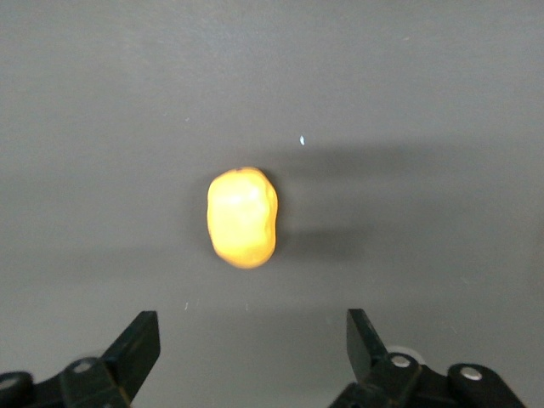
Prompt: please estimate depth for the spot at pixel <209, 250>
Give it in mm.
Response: 337

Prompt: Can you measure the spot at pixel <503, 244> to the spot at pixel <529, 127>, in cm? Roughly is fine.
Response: 12

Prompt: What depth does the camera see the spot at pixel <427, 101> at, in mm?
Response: 293

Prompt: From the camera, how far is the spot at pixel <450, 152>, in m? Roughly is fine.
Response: 0.31

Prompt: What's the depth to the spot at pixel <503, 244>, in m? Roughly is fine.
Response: 0.34

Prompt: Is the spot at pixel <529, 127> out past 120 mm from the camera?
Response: Yep

